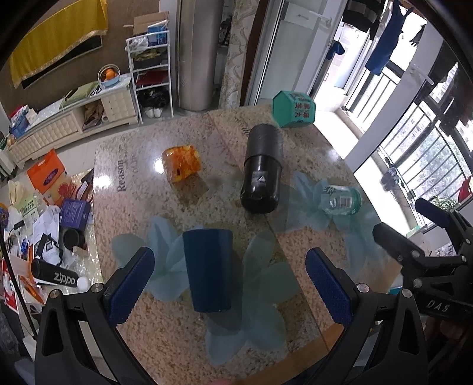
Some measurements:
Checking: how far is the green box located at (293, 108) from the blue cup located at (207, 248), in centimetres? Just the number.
39.0
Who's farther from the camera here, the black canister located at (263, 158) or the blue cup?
black canister
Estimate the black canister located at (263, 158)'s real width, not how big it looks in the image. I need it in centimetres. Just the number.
6.8
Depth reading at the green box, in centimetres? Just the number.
40.8
